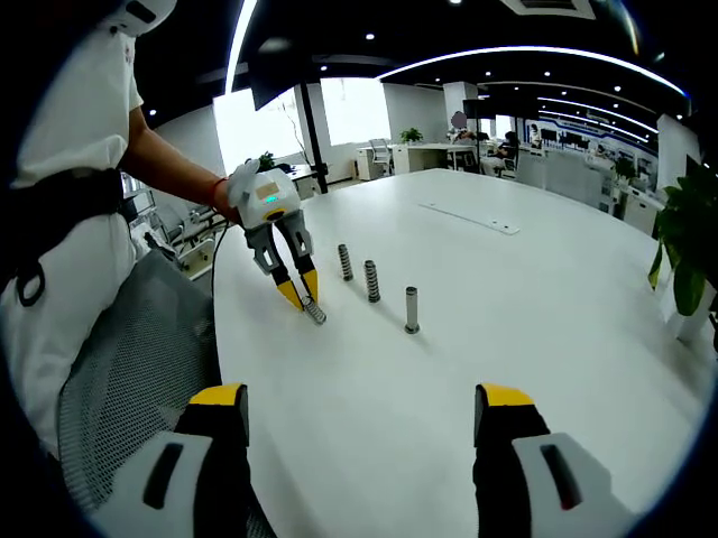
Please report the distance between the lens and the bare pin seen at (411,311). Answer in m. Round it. It's about 0.25 meters away.
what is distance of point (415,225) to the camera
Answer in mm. It's 520 millimeters away.
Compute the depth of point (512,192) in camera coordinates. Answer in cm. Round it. Close to 72 centimeters.
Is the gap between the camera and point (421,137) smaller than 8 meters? Yes.
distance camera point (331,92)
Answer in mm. I'd estimate 3908 millimeters.
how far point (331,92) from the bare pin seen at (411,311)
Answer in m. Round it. Estimated: 5.50 meters.
